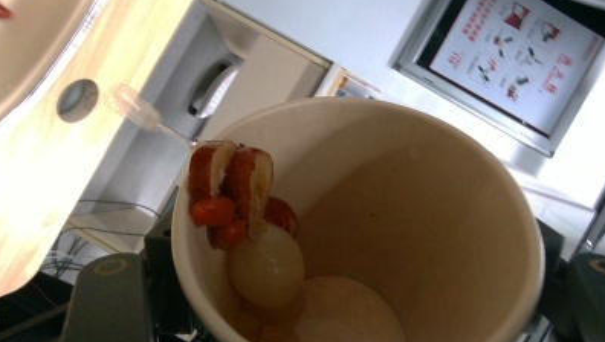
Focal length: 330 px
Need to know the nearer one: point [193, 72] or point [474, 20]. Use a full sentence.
Of point [193, 72] and point [474, 20], the one in front from the camera's view is point [474, 20].
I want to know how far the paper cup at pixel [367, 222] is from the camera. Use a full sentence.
The paper cup at pixel [367, 222] appears at a camera distance of 0.13m.
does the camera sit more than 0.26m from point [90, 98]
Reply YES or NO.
YES
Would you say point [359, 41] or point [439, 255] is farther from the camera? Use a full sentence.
Of point [359, 41] and point [439, 255], the one sitting further away is point [359, 41].
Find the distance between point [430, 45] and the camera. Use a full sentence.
From where the picture was taken, point [430, 45] is about 1.40m away.
